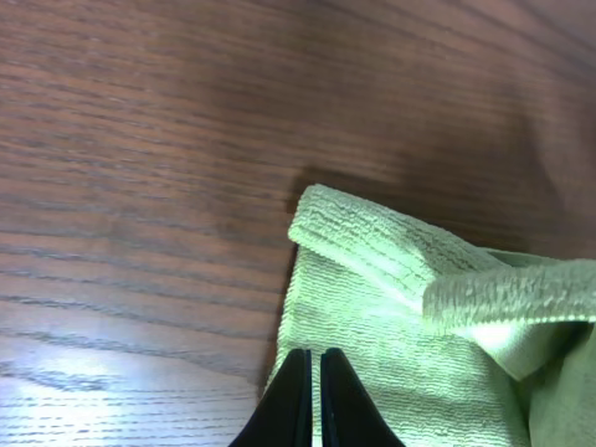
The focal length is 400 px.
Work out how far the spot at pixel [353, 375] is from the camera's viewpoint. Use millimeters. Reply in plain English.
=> Depth: 77 mm.
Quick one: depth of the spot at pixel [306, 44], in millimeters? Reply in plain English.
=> It's 208 mm away.
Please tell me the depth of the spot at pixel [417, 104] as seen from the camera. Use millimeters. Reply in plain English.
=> The depth is 225 mm.
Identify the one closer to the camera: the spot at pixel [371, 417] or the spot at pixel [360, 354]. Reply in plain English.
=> The spot at pixel [371, 417], by the look of it.
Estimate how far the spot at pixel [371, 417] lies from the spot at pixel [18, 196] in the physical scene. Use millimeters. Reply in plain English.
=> ~179 mm
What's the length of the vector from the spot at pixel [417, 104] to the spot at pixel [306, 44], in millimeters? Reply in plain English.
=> About 70 mm.
